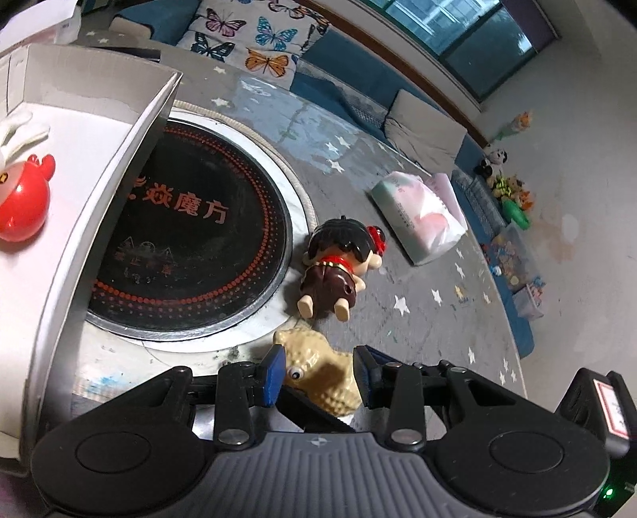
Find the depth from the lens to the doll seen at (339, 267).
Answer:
21.8 centimetres
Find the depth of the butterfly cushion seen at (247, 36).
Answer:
101.5 centimetres
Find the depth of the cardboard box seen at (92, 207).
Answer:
10.1 centimetres
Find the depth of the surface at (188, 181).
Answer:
23.7 centimetres
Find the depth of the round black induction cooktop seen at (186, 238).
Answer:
21.1 centimetres
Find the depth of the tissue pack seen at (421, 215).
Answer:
35.2 centimetres
